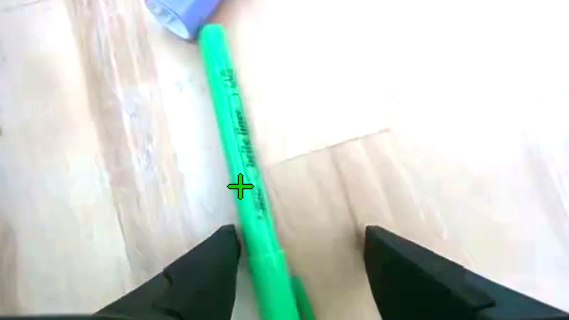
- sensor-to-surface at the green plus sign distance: 8.6 centimetres
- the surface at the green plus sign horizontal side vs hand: left
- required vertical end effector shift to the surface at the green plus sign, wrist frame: 2.4 centimetres up
